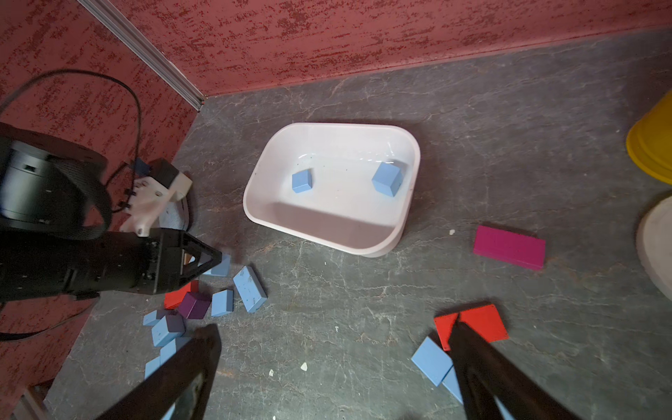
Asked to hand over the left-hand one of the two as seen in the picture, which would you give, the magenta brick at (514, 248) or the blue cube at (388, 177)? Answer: the blue cube
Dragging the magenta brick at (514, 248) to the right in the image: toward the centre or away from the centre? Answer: away from the centre
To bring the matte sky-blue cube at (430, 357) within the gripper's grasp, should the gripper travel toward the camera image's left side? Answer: no
